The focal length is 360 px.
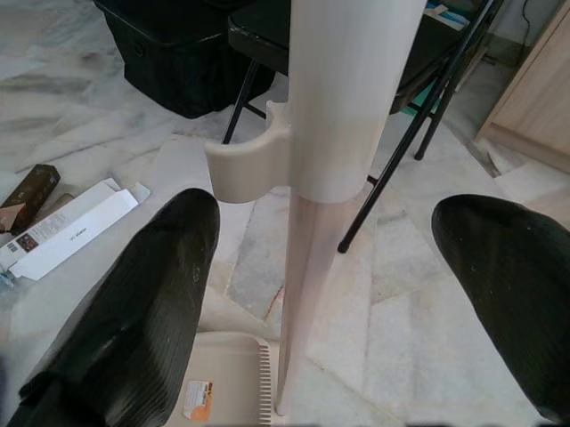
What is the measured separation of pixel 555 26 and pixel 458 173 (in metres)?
0.41

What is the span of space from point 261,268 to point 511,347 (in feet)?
2.51

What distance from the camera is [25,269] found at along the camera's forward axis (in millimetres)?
763

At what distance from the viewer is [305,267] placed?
0.461 ft

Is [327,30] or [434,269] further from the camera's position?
[434,269]

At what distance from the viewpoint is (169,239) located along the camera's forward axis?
0.225ft

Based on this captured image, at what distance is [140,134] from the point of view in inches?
40.85

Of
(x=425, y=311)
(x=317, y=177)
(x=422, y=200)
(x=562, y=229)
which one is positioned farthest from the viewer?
(x=422, y=200)

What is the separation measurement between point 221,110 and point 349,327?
0.75m

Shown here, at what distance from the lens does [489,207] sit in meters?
0.08

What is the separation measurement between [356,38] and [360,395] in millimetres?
742

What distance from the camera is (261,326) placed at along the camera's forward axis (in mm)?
748

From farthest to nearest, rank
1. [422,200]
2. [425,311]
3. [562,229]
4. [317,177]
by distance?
[422,200], [425,311], [317,177], [562,229]

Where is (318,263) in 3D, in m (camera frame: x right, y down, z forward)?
(0.013, 0.022, 0.138)

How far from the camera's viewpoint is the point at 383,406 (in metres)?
0.68

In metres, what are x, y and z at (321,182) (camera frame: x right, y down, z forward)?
(0.011, -0.007, 0.103)

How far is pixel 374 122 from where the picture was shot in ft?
0.30

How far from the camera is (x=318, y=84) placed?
8.3cm

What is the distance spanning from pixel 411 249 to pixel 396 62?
34.15 inches

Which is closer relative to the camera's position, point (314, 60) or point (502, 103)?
point (314, 60)

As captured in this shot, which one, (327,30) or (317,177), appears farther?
(317,177)

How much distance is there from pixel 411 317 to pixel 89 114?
104.8 centimetres

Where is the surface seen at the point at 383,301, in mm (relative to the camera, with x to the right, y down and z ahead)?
(224, 210, 806)
